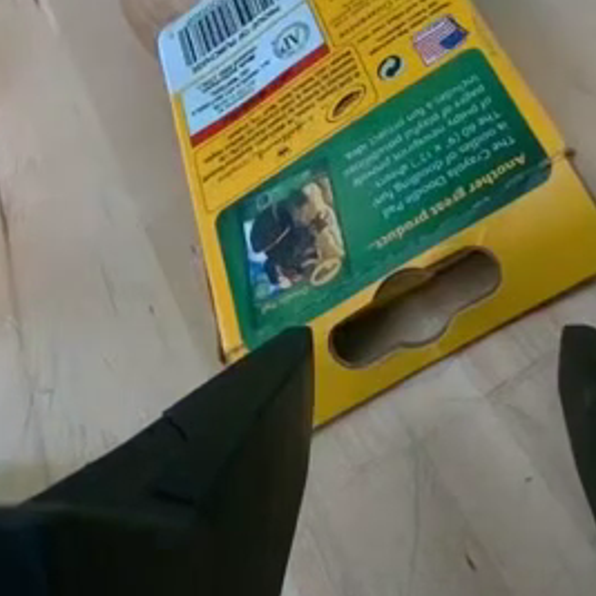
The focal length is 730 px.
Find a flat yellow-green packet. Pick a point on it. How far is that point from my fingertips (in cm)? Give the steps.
Where the fingertips would meet: at (441, 351), depth ≈ 11.0 cm
Flat yellow-green packet: at (380, 130), depth ≈ 14.1 cm
Ahead = object depth − fingertip depth = 14.1 − 11.0 = 3.1 cm
Right of the fingertips ≈ -0.9 cm
Down from the fingertips ≈ -3.7 cm
Distance = √(ahead² + right² + down²) = √(3.1² + (-0.9)² + (-3.7)²) = 4.9 cm
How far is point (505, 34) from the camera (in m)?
0.144
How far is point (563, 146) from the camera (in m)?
0.121
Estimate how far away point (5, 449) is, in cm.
16.3
